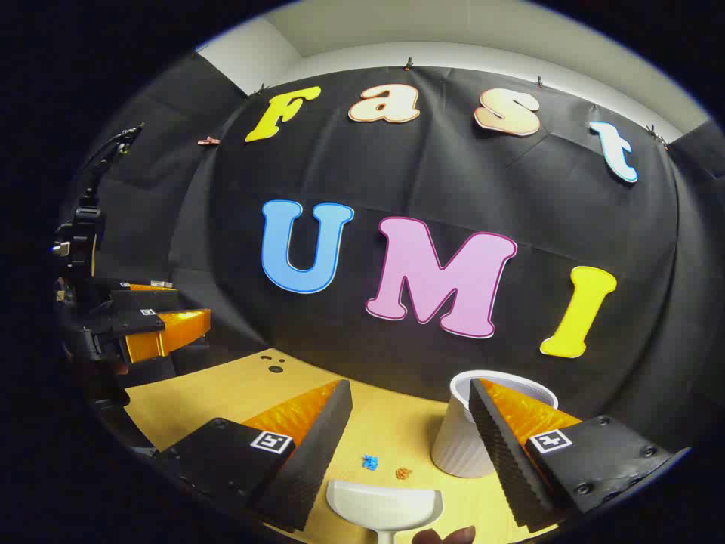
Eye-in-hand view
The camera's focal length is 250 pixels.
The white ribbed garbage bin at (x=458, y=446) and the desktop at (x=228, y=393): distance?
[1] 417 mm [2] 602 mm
[2] 602 mm
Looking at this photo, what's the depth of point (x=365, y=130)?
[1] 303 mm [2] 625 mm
[2] 625 mm
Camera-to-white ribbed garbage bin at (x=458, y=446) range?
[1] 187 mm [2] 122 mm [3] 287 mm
[3] 287 mm
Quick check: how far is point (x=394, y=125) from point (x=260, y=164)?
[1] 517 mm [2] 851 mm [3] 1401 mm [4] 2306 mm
[1] 517 mm
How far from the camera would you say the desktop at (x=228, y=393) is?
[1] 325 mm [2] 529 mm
[2] 529 mm
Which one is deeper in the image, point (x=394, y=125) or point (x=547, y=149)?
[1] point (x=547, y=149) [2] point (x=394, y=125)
[2] point (x=394, y=125)
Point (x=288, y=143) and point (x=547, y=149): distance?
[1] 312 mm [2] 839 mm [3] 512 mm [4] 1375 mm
[2] 839 mm
